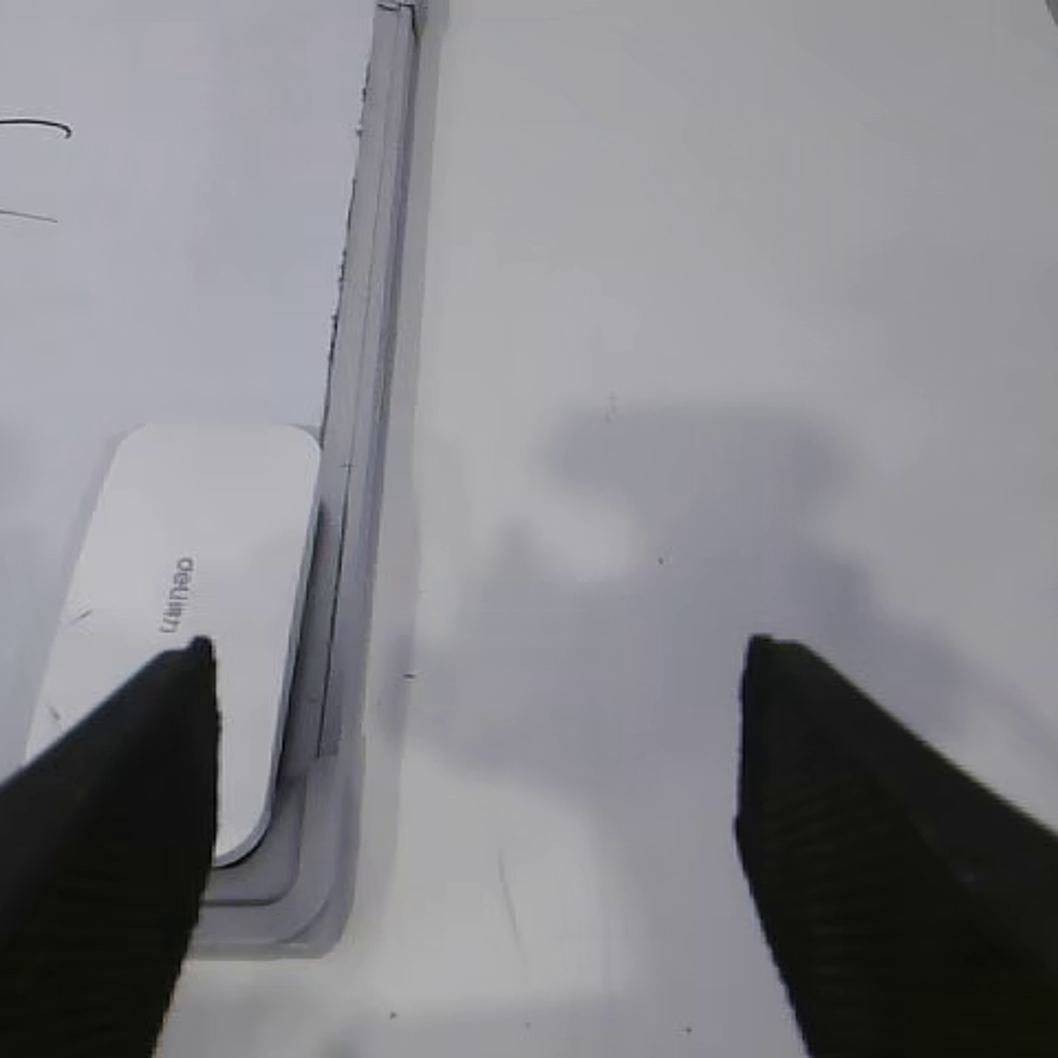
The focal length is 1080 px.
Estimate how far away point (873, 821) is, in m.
0.086
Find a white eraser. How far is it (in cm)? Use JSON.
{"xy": [199, 541], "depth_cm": 30.4}
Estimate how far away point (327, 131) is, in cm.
45.0
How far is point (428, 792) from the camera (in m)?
0.311
